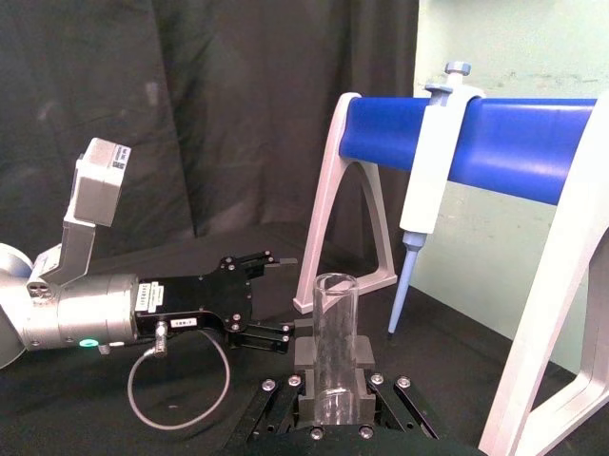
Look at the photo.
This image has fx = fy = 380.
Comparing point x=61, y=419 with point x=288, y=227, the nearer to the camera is point x=61, y=419.
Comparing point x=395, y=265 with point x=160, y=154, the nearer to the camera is point x=160, y=154.
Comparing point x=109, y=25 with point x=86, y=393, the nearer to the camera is point x=86, y=393.
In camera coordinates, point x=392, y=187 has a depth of 87.0cm.
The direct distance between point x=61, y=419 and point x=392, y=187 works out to 73.2cm.
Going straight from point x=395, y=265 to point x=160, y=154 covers 59.3cm.
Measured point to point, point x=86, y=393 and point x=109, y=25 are 52.9cm apart.
